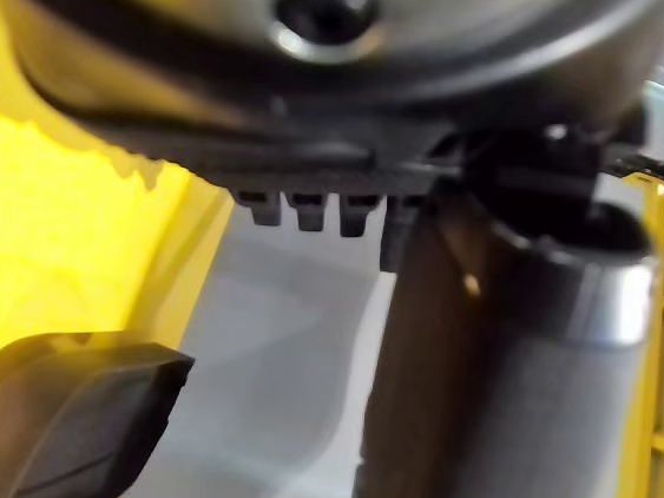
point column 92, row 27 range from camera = 43 millimetres
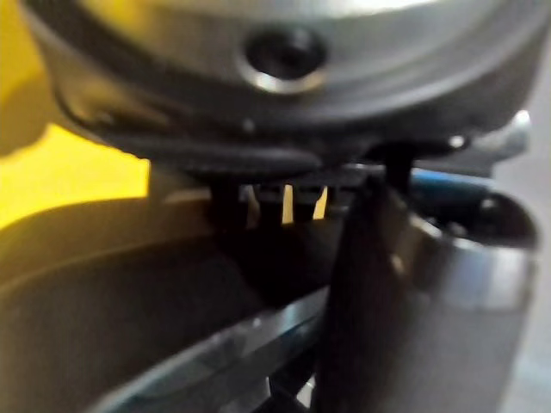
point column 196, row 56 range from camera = 41 millimetres
